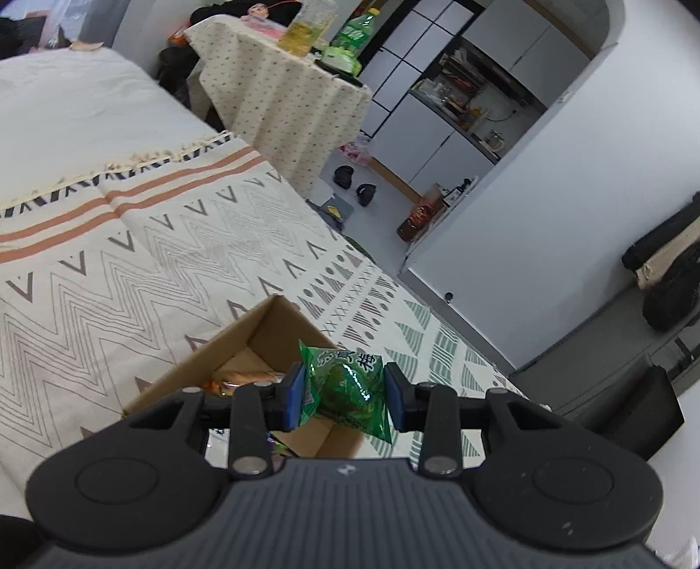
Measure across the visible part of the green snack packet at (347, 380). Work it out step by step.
Actual span ≈ 3.3 cm
Edge pixels: (340, 424), (352, 351)
Span in pixels = √((352 − 340)² + (424 − 351)²) = 74 px
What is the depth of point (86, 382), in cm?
22.8
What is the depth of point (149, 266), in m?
0.369
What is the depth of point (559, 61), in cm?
169.2
